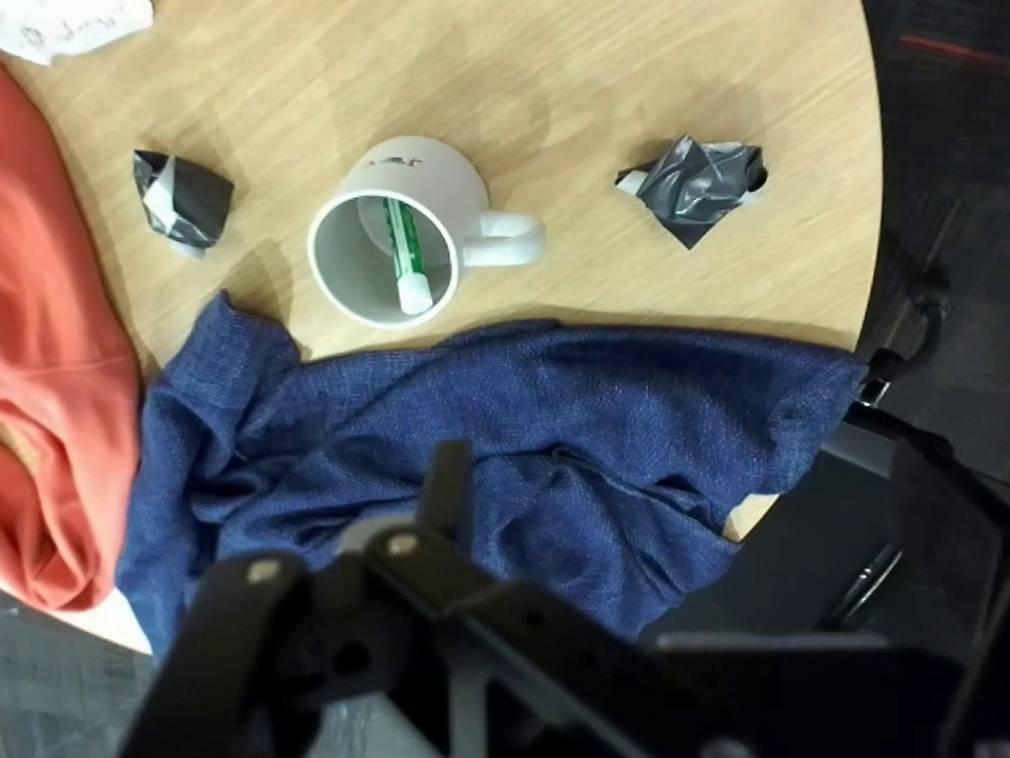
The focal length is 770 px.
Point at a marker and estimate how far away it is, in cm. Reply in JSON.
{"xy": [405, 253], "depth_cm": 46.8}
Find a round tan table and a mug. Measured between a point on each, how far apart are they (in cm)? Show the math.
Round tan table: at (528, 84), depth: about 49.0 cm
Mug: at (440, 173), depth: about 46.9 cm
Gap in the image plane: about 8.2 cm
Depth gap = 49.0 - 46.9 = 2.1 cm
Distance = sqrt(gap in the image plane^2 + depth gap^2) = sqrt(8.2^2 + 2.1^2) = 8.5 cm
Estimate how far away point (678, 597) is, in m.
0.703
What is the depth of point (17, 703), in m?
2.115
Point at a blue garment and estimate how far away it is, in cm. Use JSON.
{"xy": [539, 420], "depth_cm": 59.4}
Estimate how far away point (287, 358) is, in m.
0.599
